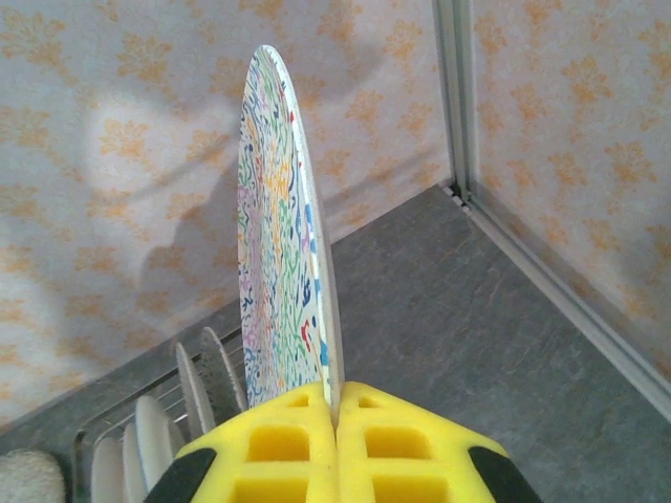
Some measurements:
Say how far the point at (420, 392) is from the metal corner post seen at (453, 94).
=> 423 millimetres or so.
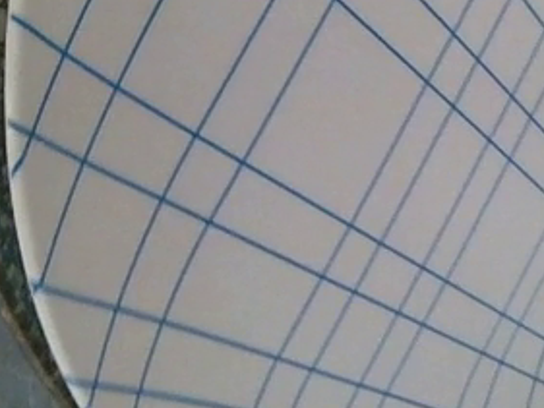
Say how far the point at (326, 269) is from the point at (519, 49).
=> 74 millimetres or so.
